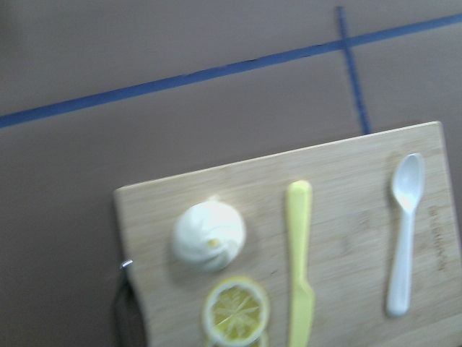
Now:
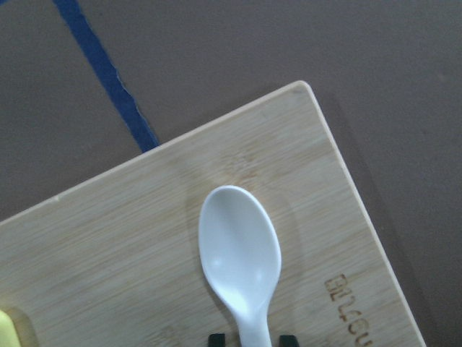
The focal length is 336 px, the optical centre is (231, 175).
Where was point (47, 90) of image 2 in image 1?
[330, 94]
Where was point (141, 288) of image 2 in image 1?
[360, 190]
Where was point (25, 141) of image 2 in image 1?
[316, 114]
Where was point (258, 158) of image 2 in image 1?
[416, 148]
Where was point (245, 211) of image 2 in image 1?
[408, 168]
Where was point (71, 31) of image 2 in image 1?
[346, 73]
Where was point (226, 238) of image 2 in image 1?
[399, 177]
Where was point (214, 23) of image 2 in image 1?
[402, 87]
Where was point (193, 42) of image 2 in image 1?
[392, 93]
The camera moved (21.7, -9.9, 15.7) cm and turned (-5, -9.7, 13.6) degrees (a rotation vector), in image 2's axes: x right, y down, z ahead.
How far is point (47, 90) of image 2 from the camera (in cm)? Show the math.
Match in image 1: (330, 94)
Lens distortion: small
Corrected for the turn = (330, 94) rotated by (5, 9.7, -13.6) degrees = (371, 26)
Parallax in x = 371 - 47 = 324 px
Pixels from centre = 371 - 231 = 140 px
Depth = (focal length * move right - pixels from centre * move ahead) / parallax = (336 * 21.7 - 140 * 15.7) / 324 = (7291.2 - 2198) / 324 = 5093.2 / 324 = 15.7 cm
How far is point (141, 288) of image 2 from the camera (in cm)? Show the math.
Match in image 1: (360, 190)
Lens distortion: small
Corrected for the turn = (360, 190) rotated by (5, 9.7, -13.6) degrees = (427, 120)
Parallax in x = 427 - 141 = 286 px
Pixels from centre = 427 - 231 = 196 px
Depth = (focal length * move right - pixels from centre * move ahead) / parallax = (336 * 21.7 - 196 * 15.7) / 286 = (7291.2 - 3077.2) / 286 = 4214 / 286 = 14.7 cm
